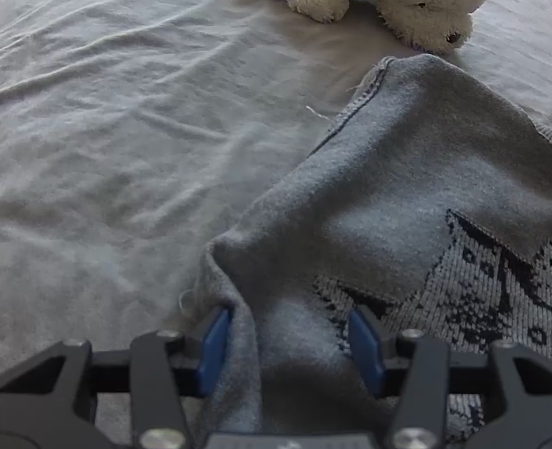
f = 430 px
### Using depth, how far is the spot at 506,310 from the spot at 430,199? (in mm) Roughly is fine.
About 69 millimetres.

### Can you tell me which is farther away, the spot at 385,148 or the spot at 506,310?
The spot at 385,148.

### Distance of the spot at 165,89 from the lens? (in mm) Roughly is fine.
About 271 millimetres.

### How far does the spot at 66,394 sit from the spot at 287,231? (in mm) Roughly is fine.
About 126 millimetres.

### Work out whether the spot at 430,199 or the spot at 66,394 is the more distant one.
The spot at 430,199.

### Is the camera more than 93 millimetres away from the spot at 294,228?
Yes.

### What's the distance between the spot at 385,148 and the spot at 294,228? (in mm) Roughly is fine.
About 74 millimetres.

